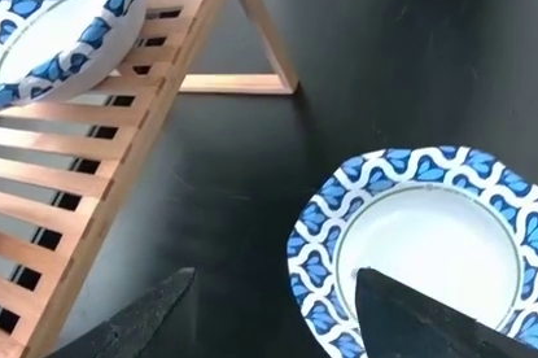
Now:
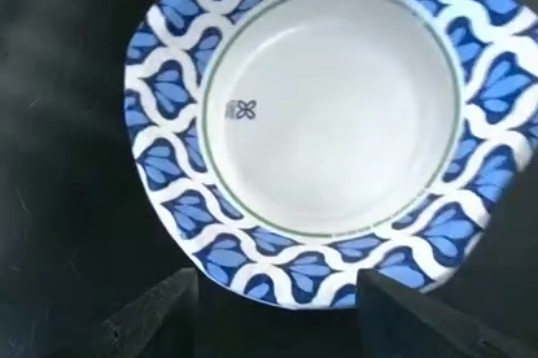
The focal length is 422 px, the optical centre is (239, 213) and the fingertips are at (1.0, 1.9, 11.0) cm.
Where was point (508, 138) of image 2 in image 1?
out of view
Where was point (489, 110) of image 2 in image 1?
[536, 248]
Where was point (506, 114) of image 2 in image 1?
out of view
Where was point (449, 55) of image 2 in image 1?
[497, 217]
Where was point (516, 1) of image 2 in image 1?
[527, 183]
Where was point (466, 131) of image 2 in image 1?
[526, 264]
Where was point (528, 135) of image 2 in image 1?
out of view
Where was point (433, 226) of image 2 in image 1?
[524, 330]
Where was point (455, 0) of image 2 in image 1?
[489, 186]
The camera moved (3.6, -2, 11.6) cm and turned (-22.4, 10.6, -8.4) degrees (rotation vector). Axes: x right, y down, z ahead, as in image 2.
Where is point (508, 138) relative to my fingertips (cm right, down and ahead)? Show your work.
Same point in image 1: out of view, so can't triangulate
Estimated depth ≈ 16.5 cm
Right of the camera ≈ 10.7 cm
Down from the camera ≈ -3.0 cm
Offset = (right, down, depth) - fingertips = (10.7, -3.0, 16.5) - (1.0, 1.9, 11.0) = (9.7, -4.9, 5.5) cm
Between the fingers? no
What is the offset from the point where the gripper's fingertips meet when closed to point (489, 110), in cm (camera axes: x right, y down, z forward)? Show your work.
Same point in image 1: (536, 248)
Lens distortion: small
With the camera's turn undone = (536, 248) rotated by (22.4, -10.6, 8.4) degrees = (441, 119)
Parallax in x = 441 - 489 = -48 px
Pixels from centre = 441 - 239 = 202 px
Depth = (focal length * move right - pixels from centre * move ahead) / parallax = (422 * 3.6 - 202 * 11.6) / (-48) = (1519.2 - 2343.2) / (-48) = -824 / (-48) = 17.2 cm
Right of the camera = (x - centre x) * depth / focal length = (489 - 239) * 17.2 / 422 = 10.2 cm
Down from the camera = (y - centre y) * depth / focal length = (110 - 213) * 17.2 / 422 = -4.2 cm
Offset = (right, down, depth) - fingertips = (10.2, -4.2, 17.2) - (1.0, 1.9, 11.0) = (9.2, -6.1, 6.2) cm
Between the fingers? no
